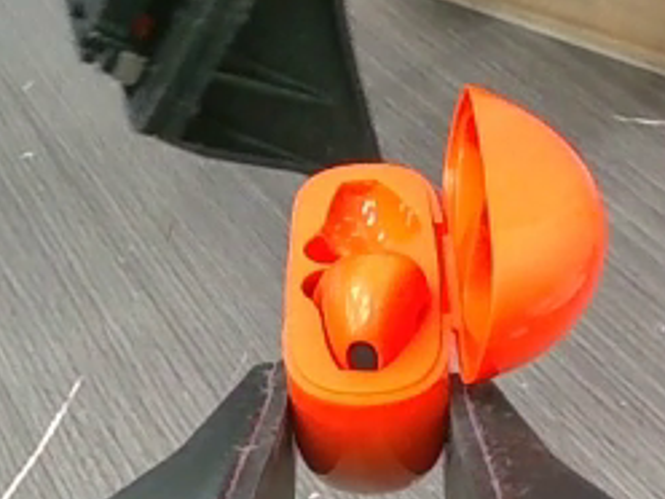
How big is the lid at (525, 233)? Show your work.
True size ≈ 3.2 cm
Edges: (515, 104), (535, 356)
Apparent size = √((535 - 515)² + (356 - 104)²) = 253 px
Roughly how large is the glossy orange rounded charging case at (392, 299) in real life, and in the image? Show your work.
True size ≈ 4.6 cm
Edges: (291, 401), (558, 134)
Apparent size = √((558 - 291)² + (401 - 134)²) = 378 px
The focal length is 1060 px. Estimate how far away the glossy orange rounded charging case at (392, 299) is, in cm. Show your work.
Depth = focal length × true size / apparent size = 1060 × 4.6 / 378 = 12.9 cm
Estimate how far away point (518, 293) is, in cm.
11.8
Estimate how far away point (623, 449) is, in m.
0.327
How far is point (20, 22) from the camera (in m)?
0.551
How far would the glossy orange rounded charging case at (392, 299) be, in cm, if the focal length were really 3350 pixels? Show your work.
Depth = focal length × true size / apparent size = 3350 × 4.6 / 378 = 40.8 cm
